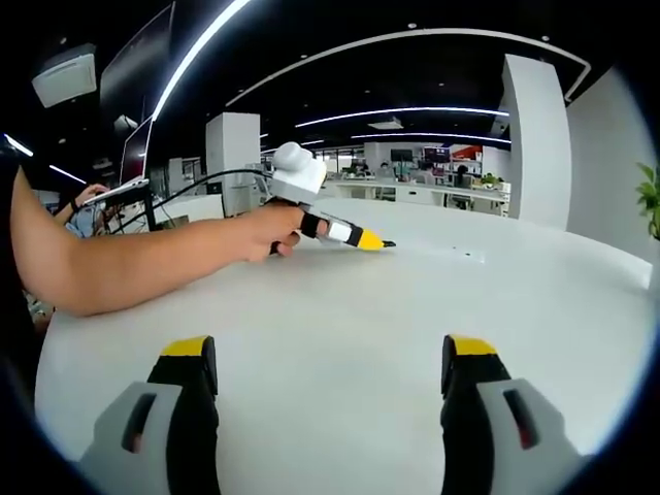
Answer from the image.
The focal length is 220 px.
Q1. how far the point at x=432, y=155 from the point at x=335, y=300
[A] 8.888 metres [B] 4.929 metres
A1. [B]

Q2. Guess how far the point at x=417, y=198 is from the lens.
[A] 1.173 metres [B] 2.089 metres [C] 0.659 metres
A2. [B]

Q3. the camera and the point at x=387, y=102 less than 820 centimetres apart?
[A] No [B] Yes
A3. [B]

